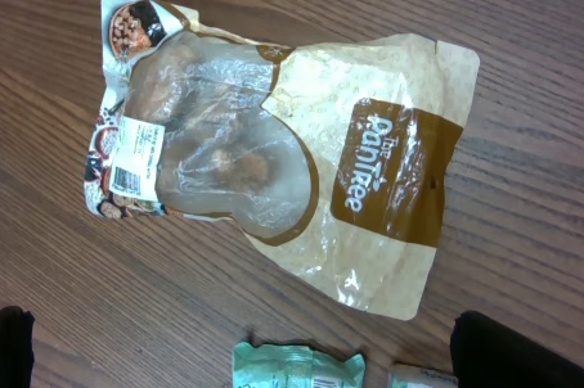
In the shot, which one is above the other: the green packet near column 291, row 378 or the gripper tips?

the gripper tips

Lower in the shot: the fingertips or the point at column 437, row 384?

the point at column 437, row 384

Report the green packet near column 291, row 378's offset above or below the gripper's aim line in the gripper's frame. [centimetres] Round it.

14 cm down

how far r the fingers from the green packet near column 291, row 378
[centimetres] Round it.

18 cm

